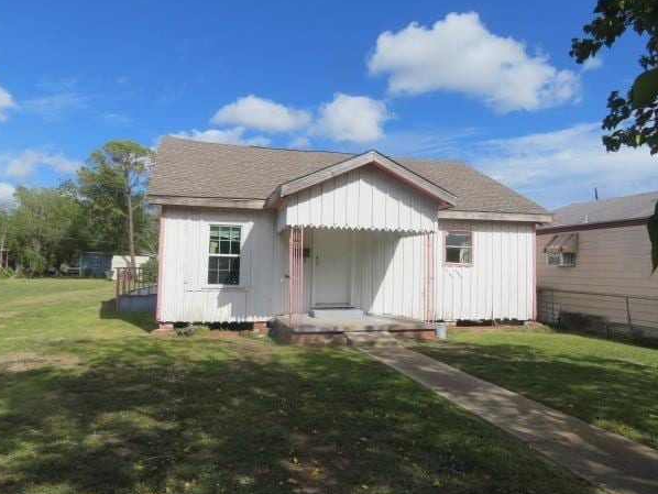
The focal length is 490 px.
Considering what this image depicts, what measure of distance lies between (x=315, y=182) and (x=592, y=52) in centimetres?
576

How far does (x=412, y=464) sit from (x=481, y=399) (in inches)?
92.4

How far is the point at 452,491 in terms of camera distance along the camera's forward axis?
11.7 feet

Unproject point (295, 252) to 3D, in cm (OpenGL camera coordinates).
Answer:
(-79, -13, -1152)

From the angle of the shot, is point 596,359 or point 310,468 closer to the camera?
point 310,468

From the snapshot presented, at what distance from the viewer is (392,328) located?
34.3 ft

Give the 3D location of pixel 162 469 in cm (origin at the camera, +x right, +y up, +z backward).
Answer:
(-131, -175, -387)

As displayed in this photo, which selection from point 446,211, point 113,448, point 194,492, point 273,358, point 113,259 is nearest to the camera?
point 194,492

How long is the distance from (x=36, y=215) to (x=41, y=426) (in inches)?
2053

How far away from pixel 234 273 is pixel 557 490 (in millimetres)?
8773

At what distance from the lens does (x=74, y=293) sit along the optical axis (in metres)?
24.1

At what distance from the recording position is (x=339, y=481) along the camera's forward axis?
3.72 metres

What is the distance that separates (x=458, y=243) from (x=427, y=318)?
234 centimetres

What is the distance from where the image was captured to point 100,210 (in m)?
51.2

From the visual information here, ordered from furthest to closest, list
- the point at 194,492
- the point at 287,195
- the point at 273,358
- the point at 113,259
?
the point at 113,259, the point at 287,195, the point at 273,358, the point at 194,492

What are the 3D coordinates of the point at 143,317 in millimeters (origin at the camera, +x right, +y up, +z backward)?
(-5233, -1984, -13808)

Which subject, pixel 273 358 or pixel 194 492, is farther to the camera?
pixel 273 358

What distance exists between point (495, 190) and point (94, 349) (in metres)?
11.2

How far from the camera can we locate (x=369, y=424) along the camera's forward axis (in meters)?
4.97

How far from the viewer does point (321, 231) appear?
1222 cm

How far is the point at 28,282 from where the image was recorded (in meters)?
35.3

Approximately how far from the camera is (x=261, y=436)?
460 centimetres

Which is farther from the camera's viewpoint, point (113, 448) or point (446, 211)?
point (446, 211)
